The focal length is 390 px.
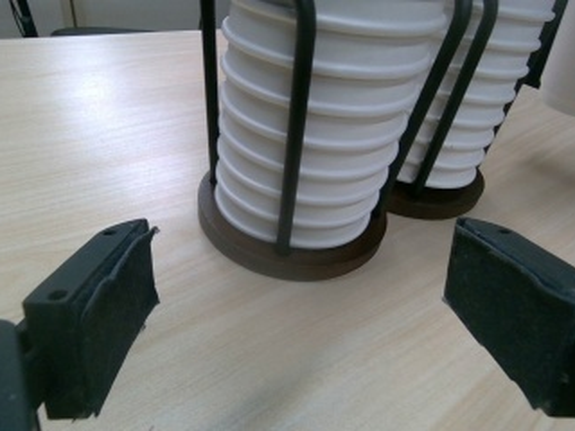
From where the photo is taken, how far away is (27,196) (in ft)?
0.68

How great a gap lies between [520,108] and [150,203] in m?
0.42

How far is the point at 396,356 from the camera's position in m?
0.17

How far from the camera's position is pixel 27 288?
161 millimetres

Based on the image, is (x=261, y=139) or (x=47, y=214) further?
(x=47, y=214)

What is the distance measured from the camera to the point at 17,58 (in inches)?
13.77

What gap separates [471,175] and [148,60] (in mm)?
327

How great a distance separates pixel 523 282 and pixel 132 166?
0.23 metres

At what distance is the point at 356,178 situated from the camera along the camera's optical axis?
0.17m

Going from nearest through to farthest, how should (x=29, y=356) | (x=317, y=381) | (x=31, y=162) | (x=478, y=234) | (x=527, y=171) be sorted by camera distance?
(x=29, y=356) → (x=478, y=234) → (x=317, y=381) → (x=31, y=162) → (x=527, y=171)

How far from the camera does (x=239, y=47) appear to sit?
14.5 cm

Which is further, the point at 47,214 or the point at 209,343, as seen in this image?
the point at 47,214

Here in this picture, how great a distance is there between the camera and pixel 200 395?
0.14 meters

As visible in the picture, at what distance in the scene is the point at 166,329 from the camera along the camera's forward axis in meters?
0.16

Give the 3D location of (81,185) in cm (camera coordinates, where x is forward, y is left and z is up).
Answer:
(22.1, 12.1, 1.7)

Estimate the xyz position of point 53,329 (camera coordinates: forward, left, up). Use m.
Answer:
(0.062, 0.039, -0.019)

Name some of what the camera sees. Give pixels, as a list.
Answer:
- dark wire holder [290, 252]

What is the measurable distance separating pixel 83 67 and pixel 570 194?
1.405 ft
